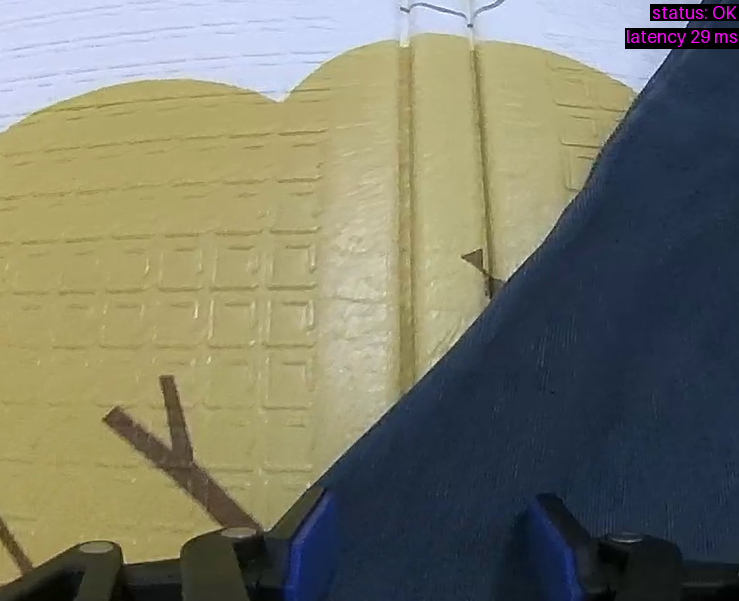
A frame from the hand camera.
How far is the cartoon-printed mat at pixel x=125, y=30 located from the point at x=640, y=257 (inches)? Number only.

7.7

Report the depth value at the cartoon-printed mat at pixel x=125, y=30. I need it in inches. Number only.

8.8

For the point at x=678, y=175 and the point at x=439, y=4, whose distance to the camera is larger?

point at x=439, y=4

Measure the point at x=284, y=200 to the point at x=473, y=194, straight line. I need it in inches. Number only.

2.2

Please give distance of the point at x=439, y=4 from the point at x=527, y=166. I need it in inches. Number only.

3.0

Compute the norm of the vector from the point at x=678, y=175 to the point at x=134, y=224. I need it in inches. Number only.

6.5

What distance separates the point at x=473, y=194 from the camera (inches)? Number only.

7.8

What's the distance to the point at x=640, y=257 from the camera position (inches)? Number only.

6.9

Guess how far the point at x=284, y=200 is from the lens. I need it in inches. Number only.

7.7

